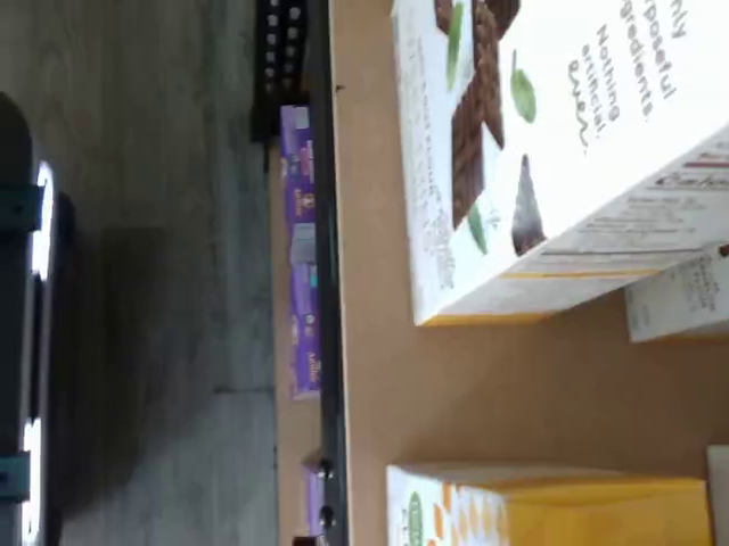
Q: Nearer to camera: point column 219, row 152, or point column 563, row 76?
A: Point column 563, row 76
Q: If you stretched a string from point column 484, row 455 straight to point column 498, row 488, how long would it be in m? No need to be exact.
A: About 0.12 meters
Q: How far apart are point column 183, row 69 and point column 703, row 120 in real space, point to point in m? No need to be exact.
A: About 1.07 meters
Q: Point column 498, row 488 or point column 703, row 120, farther from camera?
A: Point column 498, row 488
Q: Point column 183, row 69 vs point column 484, row 455, which is nearer the lens?
A: Point column 484, row 455
